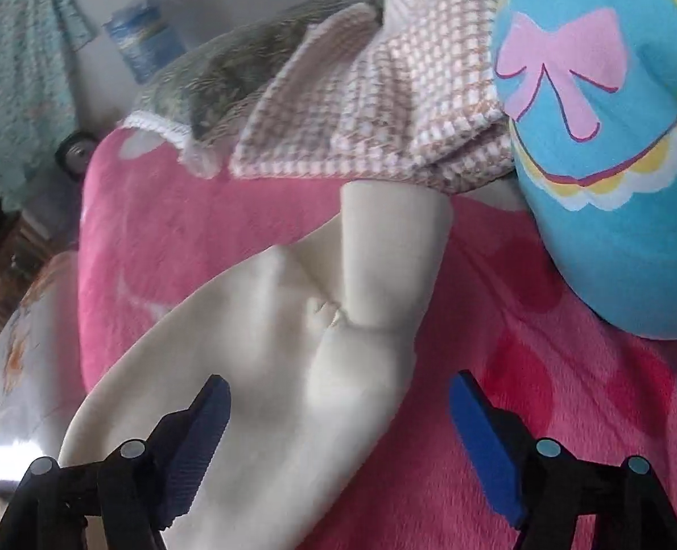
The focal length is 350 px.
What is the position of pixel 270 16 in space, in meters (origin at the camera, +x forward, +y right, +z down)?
(0.387, -0.094, -0.364)

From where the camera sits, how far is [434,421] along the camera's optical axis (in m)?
0.141

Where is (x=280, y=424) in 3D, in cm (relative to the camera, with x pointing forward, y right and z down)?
(14.6, -2.6, 6.7)

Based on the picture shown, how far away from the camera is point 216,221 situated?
0.251 metres

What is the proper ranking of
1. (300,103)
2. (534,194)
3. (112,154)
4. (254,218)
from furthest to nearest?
(112,154), (300,103), (254,218), (534,194)

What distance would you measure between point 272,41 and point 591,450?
1.493 ft

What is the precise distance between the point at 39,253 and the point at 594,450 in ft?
6.214

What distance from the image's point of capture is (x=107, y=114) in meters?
1.279

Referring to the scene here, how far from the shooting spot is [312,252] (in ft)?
0.621

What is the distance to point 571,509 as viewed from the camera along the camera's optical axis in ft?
0.150

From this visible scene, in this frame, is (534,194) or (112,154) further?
(112,154)

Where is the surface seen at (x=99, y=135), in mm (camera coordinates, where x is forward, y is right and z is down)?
(1305, -1145, -691)

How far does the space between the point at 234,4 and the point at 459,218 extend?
175.5 cm

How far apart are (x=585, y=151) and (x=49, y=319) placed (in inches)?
18.29

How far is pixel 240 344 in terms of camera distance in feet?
0.557

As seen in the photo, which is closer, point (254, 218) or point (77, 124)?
point (254, 218)

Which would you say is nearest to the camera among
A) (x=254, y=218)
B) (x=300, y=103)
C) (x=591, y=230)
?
(x=591, y=230)

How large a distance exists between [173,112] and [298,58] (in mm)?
143

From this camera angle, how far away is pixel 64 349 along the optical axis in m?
0.260

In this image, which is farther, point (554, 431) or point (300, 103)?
point (300, 103)

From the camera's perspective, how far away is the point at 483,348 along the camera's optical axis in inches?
6.14

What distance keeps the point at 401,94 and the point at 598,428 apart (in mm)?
252

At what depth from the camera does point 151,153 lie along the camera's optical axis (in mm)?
343
